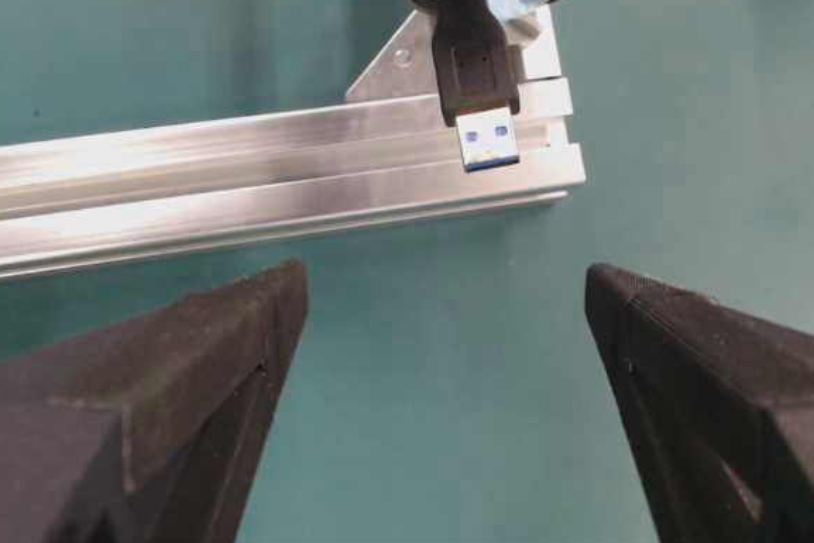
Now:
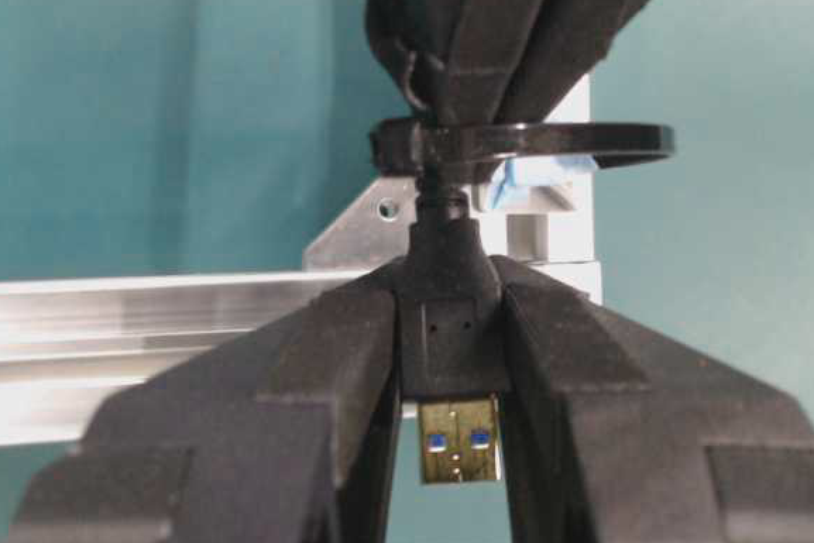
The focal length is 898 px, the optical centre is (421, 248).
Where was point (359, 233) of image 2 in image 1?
[383, 78]
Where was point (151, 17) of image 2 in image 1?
out of view
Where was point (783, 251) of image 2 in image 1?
[720, 83]
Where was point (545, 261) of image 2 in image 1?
[524, 79]
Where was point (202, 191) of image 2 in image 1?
[262, 81]
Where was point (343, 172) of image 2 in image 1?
[366, 57]
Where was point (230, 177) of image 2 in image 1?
[282, 68]
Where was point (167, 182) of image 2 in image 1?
[236, 77]
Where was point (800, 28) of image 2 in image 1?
out of view
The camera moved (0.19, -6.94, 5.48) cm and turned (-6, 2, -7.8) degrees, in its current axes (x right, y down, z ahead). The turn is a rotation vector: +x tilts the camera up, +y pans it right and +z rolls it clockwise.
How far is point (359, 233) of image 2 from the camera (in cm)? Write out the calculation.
In image 1: (383, 78)
Lens distortion: small
Without the rotation = (383, 78) rotated by (6, -2, 7.8) degrees = (381, -28)
Shift in y = -28 - 233 = -261 px
Pixels from centre = -28 - 248 = -276 px
Depth = (focal length * move down - pixels from centre * move ahead) / shift = (898 * (-6.94) - (-276) * 5.48) / (-261) = (-6232.12 - (-1512.48)) / (-261) = -4719.64 / (-261) = 18.1 cm
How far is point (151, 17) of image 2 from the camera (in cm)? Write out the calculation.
In image 1: out of view, so can't triangulate
Depth by eye ≈ 19.6 cm
